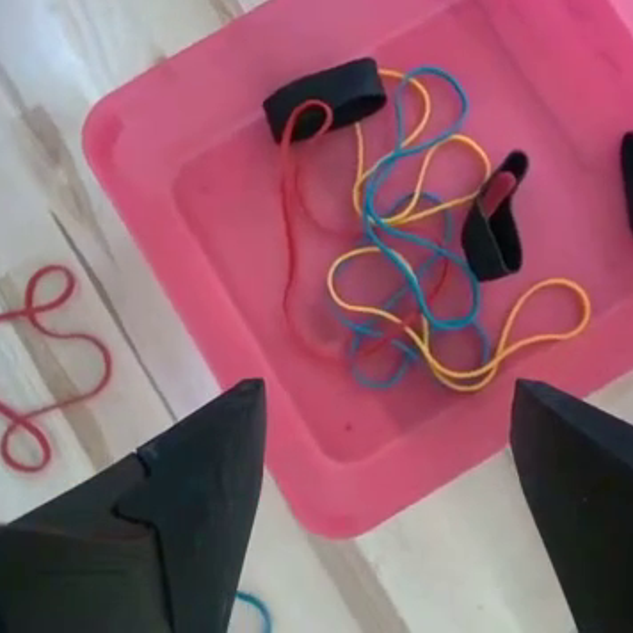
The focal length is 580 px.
Laterally, the pink bin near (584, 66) lies away from the gripper tips by 10.6 cm to the right.
The approach-axis offset between the TCP and the pink bin is 21.1 cm.
In the gripper's camera frame, the direction toward the pink bin is up.
